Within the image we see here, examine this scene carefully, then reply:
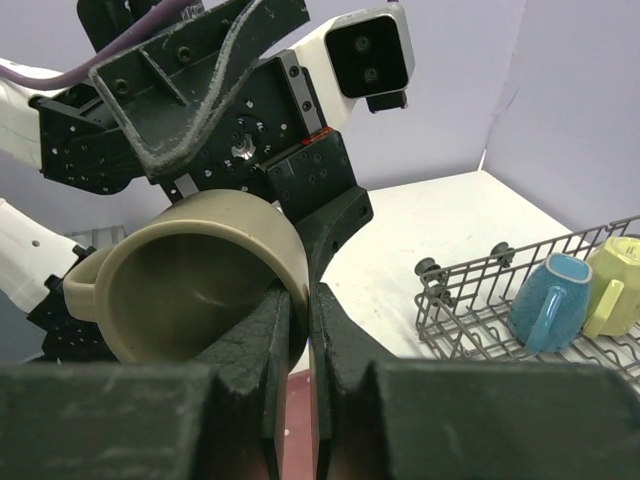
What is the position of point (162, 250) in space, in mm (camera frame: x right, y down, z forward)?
(-53, 4, 145)

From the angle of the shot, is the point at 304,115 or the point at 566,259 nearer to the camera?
the point at 304,115

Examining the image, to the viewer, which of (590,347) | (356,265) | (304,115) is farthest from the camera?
(356,265)

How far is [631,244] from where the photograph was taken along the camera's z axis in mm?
541

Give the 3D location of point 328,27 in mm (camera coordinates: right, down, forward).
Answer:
(5, -120, 243)

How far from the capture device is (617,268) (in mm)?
525

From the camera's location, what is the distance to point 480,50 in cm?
80.0

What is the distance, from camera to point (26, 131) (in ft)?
0.94

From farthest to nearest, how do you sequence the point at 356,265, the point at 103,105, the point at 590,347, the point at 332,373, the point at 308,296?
the point at 356,265 > the point at 590,347 > the point at 103,105 > the point at 308,296 > the point at 332,373

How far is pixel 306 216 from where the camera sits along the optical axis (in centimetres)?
25.6

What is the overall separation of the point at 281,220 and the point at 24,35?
22.48 inches

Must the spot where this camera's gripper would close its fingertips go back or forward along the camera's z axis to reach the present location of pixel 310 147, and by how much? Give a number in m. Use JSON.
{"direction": "forward", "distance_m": 0.095}

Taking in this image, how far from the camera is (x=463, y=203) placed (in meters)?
0.84

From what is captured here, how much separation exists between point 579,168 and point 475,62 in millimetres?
267

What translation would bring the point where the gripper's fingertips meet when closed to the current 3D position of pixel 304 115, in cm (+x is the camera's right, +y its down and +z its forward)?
(-0.1, -8.7, 9.2)

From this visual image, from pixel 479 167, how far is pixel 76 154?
86.7 centimetres

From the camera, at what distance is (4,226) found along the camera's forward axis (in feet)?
1.23

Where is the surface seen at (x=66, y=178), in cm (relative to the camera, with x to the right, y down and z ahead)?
(-17.8, -4.3, 29.9)

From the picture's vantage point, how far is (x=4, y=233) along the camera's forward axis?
0.37 m

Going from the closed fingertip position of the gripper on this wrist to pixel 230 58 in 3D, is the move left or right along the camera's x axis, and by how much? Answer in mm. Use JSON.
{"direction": "left", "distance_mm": 27}

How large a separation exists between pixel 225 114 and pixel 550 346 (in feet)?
1.60

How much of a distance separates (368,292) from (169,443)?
60.6 centimetres

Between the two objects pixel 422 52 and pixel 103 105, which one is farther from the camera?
pixel 422 52

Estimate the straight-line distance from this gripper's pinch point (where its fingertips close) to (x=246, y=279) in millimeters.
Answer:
24

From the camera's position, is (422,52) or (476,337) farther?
(422,52)

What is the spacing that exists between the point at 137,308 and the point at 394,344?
45.4cm

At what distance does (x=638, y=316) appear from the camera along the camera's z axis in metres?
0.55
